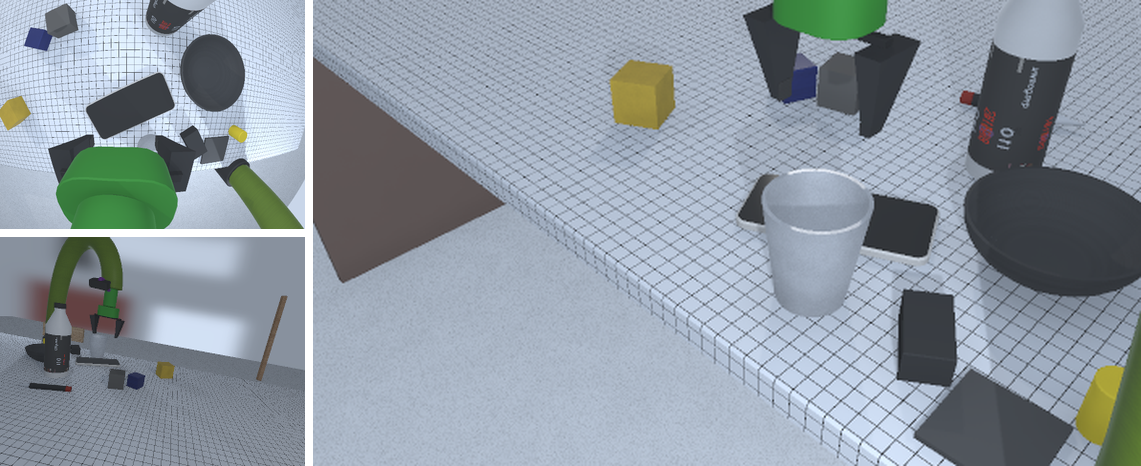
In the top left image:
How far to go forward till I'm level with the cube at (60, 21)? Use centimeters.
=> Estimated 5.8 cm.
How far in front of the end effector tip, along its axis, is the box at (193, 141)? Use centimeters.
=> 8.1 cm along the approach axis.
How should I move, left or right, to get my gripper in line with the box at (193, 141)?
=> Right for the box at (193, 141).
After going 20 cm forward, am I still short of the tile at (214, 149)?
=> no
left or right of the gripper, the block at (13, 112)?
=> Left for the block at (13, 112).
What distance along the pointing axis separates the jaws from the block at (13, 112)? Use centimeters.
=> 5.0 cm from the fingertips.
